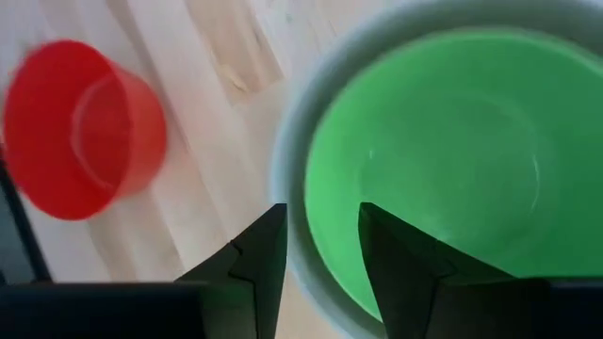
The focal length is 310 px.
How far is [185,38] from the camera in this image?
22.3 cm

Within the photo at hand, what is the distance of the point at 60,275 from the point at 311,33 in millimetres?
298

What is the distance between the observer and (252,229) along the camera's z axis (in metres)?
0.083

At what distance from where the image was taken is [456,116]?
5.83 inches

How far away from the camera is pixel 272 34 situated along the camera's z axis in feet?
0.667

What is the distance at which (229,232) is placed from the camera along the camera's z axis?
0.725 ft

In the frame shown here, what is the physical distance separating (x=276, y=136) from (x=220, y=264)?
0.149 metres

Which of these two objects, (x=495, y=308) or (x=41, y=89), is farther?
(x=41, y=89)

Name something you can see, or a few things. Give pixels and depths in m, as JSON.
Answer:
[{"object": "green bowls", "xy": [443, 151], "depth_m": 0.154}]

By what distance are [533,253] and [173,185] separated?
0.226 meters

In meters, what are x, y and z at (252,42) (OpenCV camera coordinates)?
(-0.033, -0.086, 0.208)

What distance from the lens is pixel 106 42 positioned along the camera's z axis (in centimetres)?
24.4

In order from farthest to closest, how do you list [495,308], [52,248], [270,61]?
[52,248], [270,61], [495,308]

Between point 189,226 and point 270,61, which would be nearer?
point 270,61

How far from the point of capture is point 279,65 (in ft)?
0.667

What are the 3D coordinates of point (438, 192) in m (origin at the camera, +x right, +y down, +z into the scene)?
(0.070, 0.012, 0.157)

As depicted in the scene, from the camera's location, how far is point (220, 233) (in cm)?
22.3

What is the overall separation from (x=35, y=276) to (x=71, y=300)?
0.340 meters
